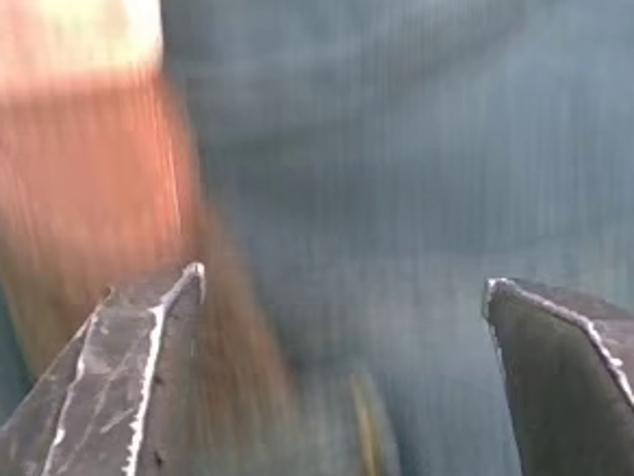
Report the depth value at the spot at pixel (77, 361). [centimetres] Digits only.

7.3

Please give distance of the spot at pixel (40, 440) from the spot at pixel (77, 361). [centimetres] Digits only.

0.9

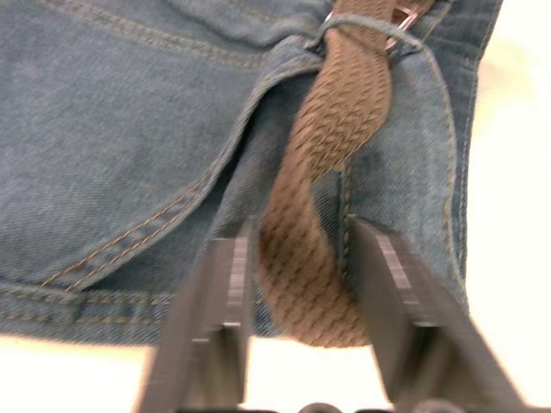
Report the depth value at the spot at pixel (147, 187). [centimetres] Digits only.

13.5

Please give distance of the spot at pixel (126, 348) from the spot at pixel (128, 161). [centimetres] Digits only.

7.1

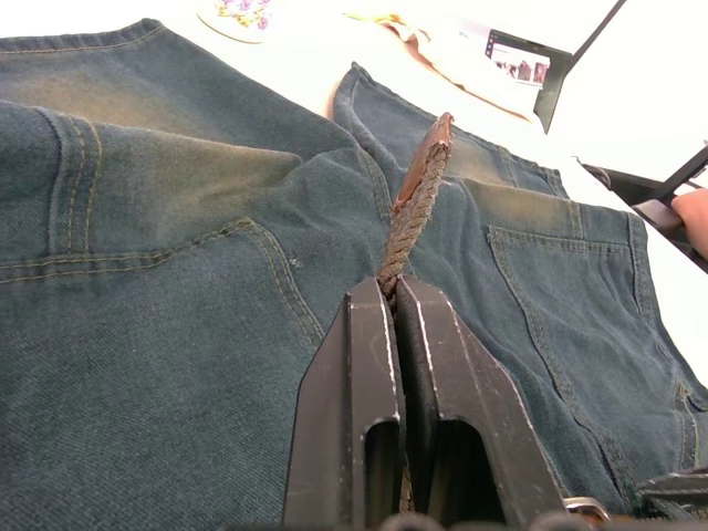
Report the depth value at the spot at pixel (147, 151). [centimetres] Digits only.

20.6

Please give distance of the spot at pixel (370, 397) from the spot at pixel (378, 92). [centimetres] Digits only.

40.4

